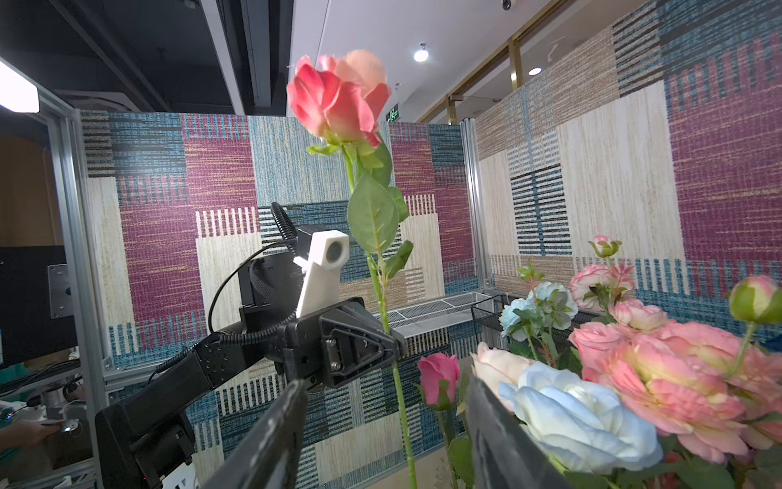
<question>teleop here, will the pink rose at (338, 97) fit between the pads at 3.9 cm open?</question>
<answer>no</answer>
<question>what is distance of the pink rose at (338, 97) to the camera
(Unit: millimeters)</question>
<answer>185 mm</answer>
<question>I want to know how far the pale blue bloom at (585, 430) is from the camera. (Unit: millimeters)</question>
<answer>168 mm</answer>
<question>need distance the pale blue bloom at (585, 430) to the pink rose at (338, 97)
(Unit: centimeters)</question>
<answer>25.2 cm</answer>
